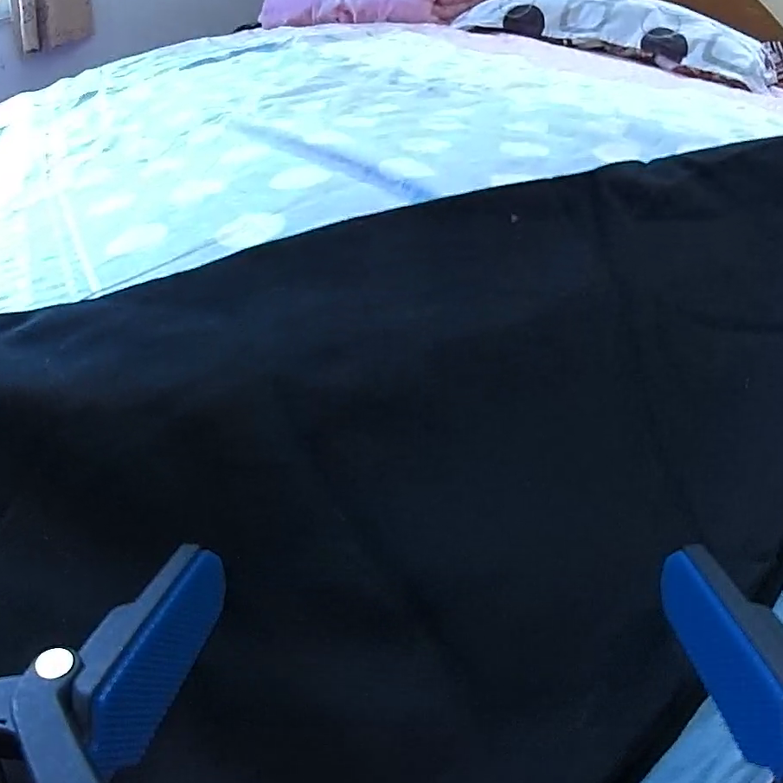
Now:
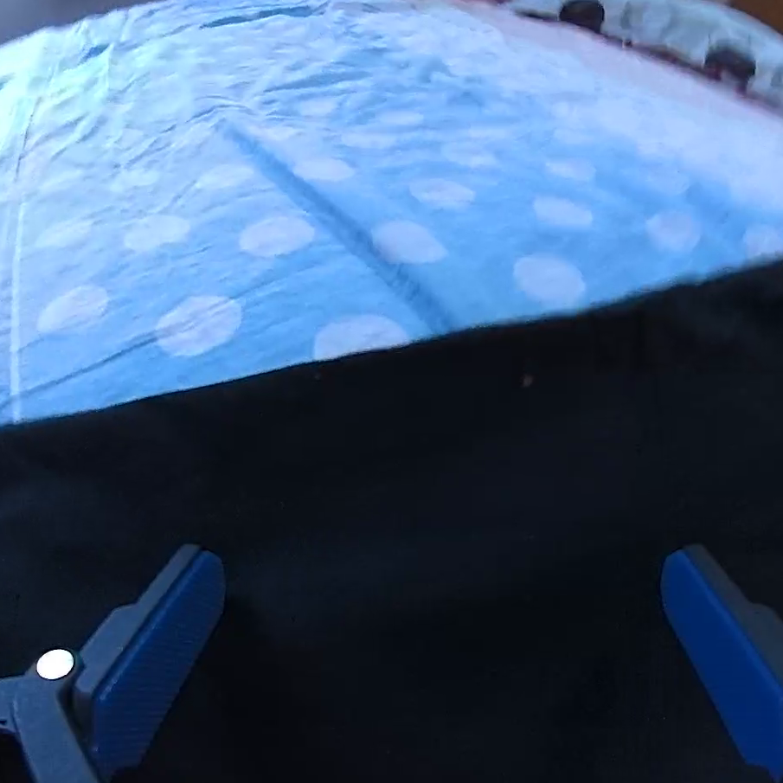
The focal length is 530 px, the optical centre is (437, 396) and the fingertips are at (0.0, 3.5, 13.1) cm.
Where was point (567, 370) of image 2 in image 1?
[538, 224]
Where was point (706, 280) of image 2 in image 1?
[650, 161]
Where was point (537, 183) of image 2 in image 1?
[501, 135]
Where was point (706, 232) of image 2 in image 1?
[644, 150]
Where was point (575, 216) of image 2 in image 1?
[535, 150]
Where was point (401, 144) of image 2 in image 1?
[384, 122]
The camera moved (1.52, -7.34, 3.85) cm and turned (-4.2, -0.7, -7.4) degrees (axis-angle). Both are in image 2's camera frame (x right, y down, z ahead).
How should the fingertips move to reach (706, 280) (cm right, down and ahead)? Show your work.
In image 1: (650, 161)
Lens distortion: too large to triangulate
Depth by eye ~ 20.0 cm
Right of the camera ~ 11.4 cm
Down from the camera ~ -4.9 cm
Offset = (right, down, depth) - fingertips = (11.4, -4.9, 20.0) - (0.0, 3.5, 13.1) = (11.4, -8.4, 6.9) cm
Would closing now pinch that exact spot? no
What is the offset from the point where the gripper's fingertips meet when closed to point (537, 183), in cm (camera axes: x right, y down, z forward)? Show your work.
In image 1: (501, 135)
Lens distortion: too large to triangulate
Depth by eye ~ 27.0 cm
Right of the camera ~ 5.5 cm
Down from the camera ~ -11.6 cm
Offset = (right, down, depth) - fingertips = (5.5, -11.6, 27.0) - (0.0, 3.5, 13.1) = (5.5, -15.1, 13.9) cm
Would closing now pinch that exact spot? no
